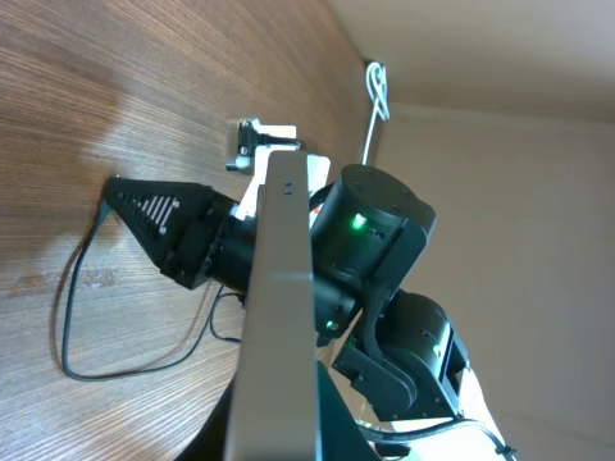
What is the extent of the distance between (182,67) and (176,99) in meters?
0.029

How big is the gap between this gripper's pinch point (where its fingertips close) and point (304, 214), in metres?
0.038

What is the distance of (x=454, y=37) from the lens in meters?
0.654

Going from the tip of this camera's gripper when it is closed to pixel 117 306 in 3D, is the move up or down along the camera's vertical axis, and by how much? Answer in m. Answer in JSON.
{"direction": "down", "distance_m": 0.033}

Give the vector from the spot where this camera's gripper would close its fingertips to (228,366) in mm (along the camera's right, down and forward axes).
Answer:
(-104, 154, 472)

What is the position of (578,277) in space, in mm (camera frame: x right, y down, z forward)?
(551, 96, 866)

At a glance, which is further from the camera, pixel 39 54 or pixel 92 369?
pixel 92 369

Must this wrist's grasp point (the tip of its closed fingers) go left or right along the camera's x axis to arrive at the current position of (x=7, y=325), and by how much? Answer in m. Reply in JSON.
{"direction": "left", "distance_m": 0.197}

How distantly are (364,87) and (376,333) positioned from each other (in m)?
0.648

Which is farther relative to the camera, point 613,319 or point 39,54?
point 613,319

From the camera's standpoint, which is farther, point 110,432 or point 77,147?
point 110,432

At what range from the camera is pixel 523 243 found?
0.905m

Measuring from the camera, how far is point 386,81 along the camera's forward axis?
875mm

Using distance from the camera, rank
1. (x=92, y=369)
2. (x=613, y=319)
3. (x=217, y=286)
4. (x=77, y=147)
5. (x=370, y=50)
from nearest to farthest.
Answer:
(x=77, y=147), (x=92, y=369), (x=217, y=286), (x=370, y=50), (x=613, y=319)

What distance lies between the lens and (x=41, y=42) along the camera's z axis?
250 millimetres

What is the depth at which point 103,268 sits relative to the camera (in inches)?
13.06

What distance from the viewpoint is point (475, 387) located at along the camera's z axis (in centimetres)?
31.4

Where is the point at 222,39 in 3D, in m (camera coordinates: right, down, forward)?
(-0.085, -0.190, 0.406)

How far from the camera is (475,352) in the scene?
92.8 cm

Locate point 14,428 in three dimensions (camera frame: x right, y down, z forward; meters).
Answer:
(-0.213, 0.144, 0.289)

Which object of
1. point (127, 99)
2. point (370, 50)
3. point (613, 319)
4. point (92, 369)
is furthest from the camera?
point (613, 319)

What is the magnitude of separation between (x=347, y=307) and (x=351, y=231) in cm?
6.1

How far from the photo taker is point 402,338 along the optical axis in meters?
0.282

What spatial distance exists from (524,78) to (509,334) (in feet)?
1.704

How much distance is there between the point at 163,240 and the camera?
0.940 ft

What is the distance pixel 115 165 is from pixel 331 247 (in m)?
0.187

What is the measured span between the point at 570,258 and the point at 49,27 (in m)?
0.956
